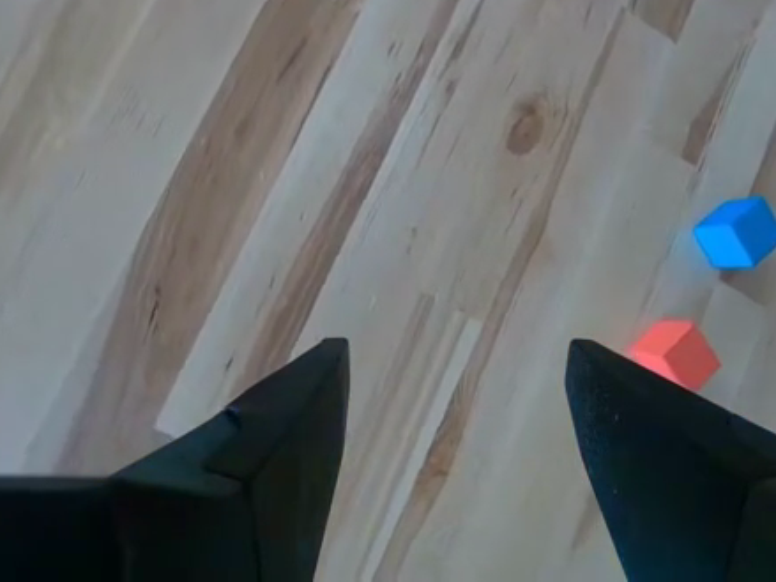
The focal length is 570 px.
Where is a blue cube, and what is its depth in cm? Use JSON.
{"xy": [739, 234], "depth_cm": 32.1}
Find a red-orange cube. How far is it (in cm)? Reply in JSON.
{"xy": [672, 351], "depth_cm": 30.8}
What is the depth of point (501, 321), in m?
0.314
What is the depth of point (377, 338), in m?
0.295
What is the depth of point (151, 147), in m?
0.268
